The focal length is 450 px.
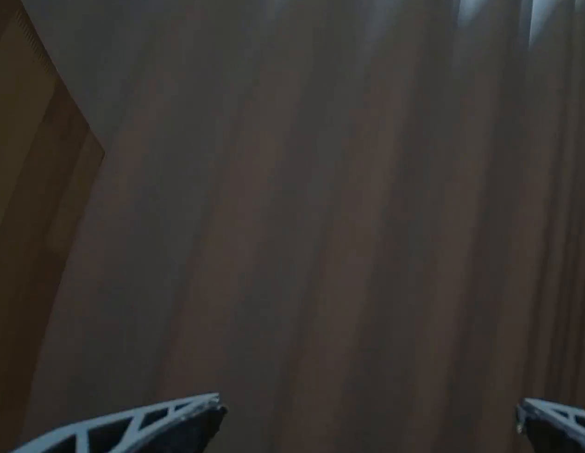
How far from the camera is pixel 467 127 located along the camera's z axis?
1.025 meters

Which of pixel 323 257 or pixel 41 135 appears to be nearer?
pixel 41 135

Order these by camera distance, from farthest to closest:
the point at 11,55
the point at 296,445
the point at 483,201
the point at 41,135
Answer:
the point at 483,201 → the point at 296,445 → the point at 41,135 → the point at 11,55

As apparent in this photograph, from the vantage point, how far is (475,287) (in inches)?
36.64

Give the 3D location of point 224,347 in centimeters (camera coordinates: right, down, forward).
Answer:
(-13.4, 22.6, 85.5)

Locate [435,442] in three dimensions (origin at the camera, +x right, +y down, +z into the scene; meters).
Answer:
(0.277, 0.432, 0.828)

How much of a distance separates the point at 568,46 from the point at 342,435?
3.757ft

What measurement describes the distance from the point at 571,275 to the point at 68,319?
3.537ft

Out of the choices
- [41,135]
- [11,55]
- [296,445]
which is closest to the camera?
[11,55]

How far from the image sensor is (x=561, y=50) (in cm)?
110.3

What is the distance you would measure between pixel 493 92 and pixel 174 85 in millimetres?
731

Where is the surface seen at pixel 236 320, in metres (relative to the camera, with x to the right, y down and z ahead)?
(-0.112, 0.178, 0.870)

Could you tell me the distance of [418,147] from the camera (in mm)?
996

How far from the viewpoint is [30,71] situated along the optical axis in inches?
9.29

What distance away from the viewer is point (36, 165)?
0.273 m

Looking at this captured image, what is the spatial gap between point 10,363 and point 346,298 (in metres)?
0.660

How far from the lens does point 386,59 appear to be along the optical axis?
1.034m

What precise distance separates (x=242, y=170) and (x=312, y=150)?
15.6 centimetres

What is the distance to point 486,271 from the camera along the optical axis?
94.4 centimetres

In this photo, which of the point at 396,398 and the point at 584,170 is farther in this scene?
the point at 584,170

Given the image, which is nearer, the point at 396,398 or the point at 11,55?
the point at 11,55

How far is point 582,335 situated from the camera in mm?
922

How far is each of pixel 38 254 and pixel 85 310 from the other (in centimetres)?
60.2
